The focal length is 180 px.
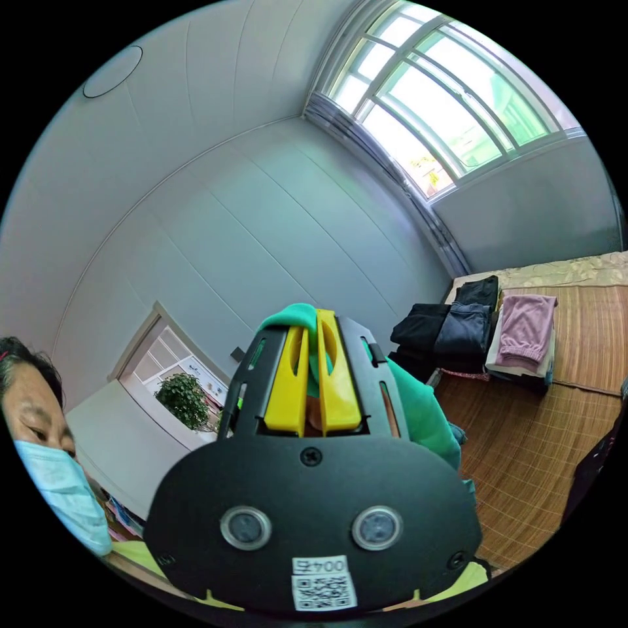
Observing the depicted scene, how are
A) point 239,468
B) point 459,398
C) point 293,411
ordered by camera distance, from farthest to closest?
1. point 459,398
2. point 293,411
3. point 239,468

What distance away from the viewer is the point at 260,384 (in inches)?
2.79

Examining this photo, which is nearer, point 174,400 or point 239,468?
point 239,468

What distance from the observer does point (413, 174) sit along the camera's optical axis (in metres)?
1.418

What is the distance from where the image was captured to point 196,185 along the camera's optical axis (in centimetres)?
111.1

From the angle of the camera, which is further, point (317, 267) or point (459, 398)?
point (317, 267)

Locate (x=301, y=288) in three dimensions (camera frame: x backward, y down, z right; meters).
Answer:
(-1.433, -0.241, -0.125)

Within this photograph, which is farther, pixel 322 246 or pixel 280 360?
pixel 322 246

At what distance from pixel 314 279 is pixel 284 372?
1427 millimetres

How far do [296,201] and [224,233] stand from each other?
664 millimetres

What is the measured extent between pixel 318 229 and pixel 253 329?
0.979 meters

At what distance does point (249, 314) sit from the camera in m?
1.323

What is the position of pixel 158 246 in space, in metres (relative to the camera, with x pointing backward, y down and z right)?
(-1.071, -0.581, -1.275)

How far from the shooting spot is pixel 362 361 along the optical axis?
0.082 m

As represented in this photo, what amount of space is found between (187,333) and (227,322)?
1.124ft

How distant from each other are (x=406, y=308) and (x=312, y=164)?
172.8 cm

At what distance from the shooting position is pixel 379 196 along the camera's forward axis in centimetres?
162.4

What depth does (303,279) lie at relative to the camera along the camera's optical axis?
1.437 metres

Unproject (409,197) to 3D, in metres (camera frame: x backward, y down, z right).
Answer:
(-1.526, -1.261, 0.973)

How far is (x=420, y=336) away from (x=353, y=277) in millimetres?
868

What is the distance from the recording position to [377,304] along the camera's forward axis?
1.646 metres

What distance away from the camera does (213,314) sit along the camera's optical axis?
1244mm

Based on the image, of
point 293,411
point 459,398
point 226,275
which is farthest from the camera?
point 226,275
